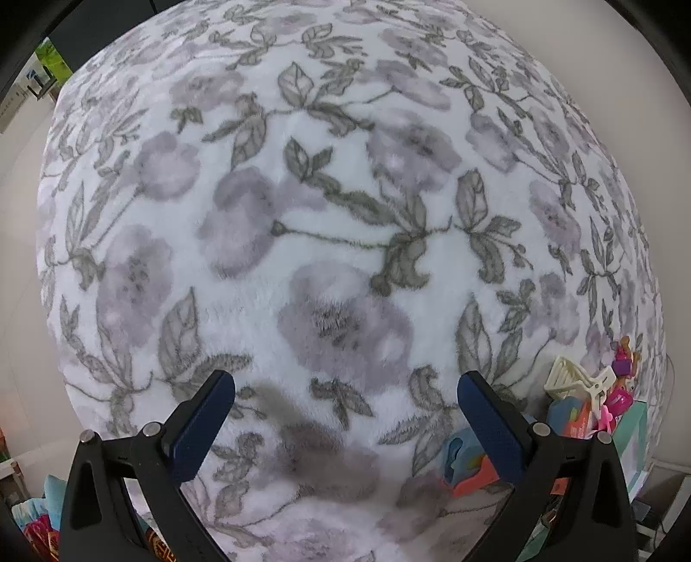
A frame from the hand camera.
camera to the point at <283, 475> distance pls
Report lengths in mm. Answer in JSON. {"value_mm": 121}
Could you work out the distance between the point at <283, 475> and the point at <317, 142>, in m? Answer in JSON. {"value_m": 0.19}
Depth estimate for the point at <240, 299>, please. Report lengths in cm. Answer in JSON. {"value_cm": 13}
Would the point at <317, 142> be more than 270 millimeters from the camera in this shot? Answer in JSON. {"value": false}
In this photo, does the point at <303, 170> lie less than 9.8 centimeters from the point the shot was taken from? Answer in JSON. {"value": false}
